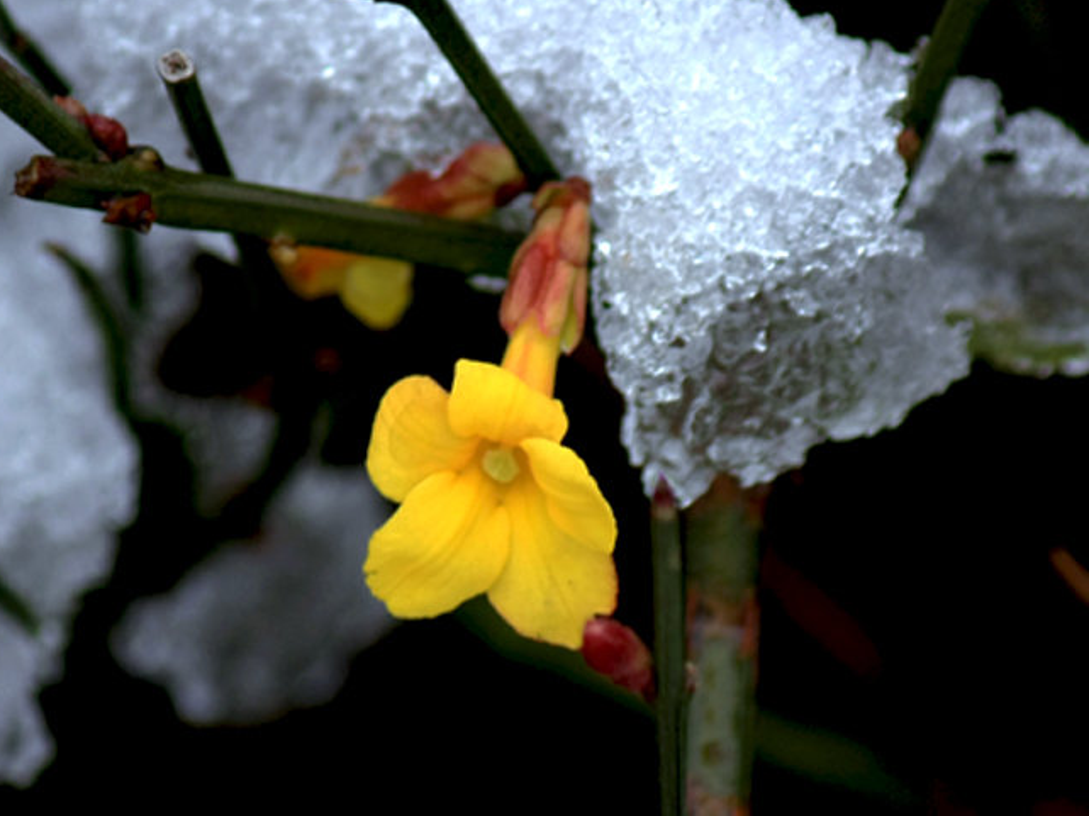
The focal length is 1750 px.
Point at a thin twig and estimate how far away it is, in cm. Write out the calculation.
Pixel: (270, 212)
Edges: (19, 172), (511, 253)
Size in the image = √((511 − 19)² + (253 − 172)²) = 499 px
Physical size ≈ 4.2 cm
Distance = focal length × physical size / size in the image = 1750 × 4.2 / 499 = 14.7 cm
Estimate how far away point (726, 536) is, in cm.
16.0
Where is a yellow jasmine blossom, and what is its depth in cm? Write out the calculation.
Pixel: (489, 501)
Edges: (458, 362), (543, 640)
Size in the image = √((543 − 458)² + (640 − 362)²) = 291 px
Physical size ≈ 2.3 cm
Distance = focal length × physical size / size in the image = 1750 × 2.3 / 291 = 13.8 cm
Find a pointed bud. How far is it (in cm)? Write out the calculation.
Pixel: (552, 265)
Edges: (541, 331), (569, 178)
Size in the image = √((569 − 541)² + (331 − 178)²) = 156 px
Physical size ≈ 1.3 cm
Distance = focal length × physical size / size in the image = 1750 × 1.3 / 156 = 14.6 cm
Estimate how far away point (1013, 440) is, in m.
0.19
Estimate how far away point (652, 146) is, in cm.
15.3
